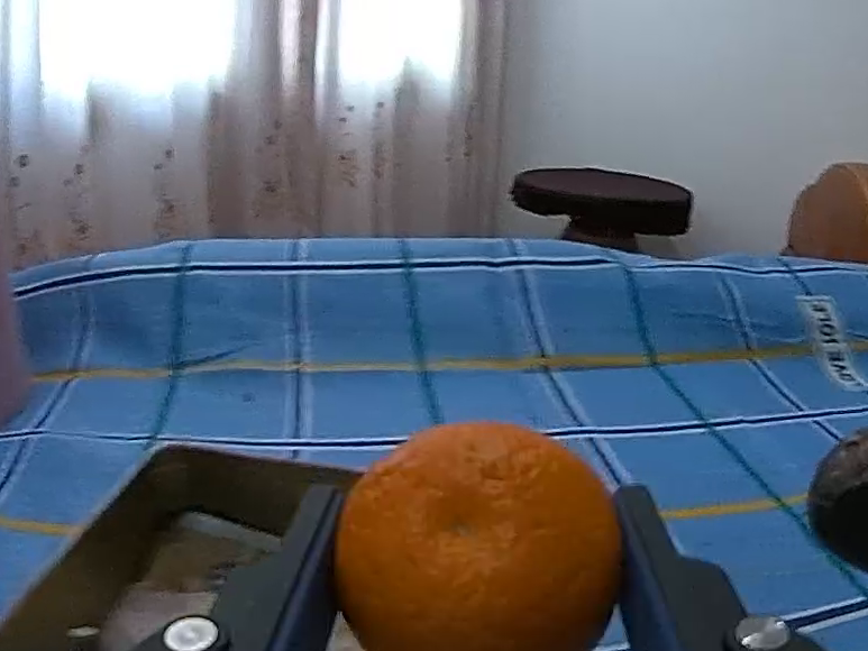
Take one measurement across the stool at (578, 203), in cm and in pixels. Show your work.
True size ≈ 58.1 cm
Opposite edges: (512, 192), (690, 222)
Size in pixels = √((690 - 512)² + (222 - 192)²) = 181 px
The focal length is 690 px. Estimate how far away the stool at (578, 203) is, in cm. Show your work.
Depth = focal length · true size / size in pixels = 690 · 58.1 / 181 = 221.5 cm
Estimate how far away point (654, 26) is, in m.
2.34
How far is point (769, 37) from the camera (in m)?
2.20
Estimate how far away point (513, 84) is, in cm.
256.5
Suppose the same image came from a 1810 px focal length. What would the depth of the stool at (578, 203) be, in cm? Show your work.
Depth = focal length · true size / size in pixels = 1810 · 58.1 / 181 = 581.0 cm
